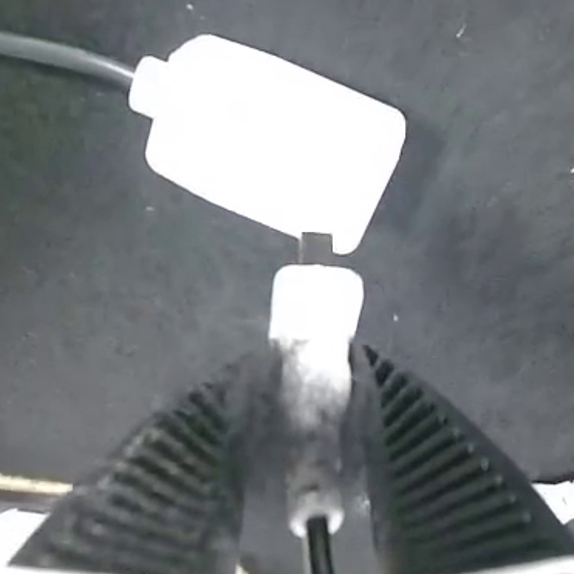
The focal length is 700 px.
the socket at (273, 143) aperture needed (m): 0.033
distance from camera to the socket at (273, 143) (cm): 14.1
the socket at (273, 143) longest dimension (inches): 2.2
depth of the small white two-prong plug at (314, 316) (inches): 4.9
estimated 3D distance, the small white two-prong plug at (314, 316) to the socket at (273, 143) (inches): 1.5
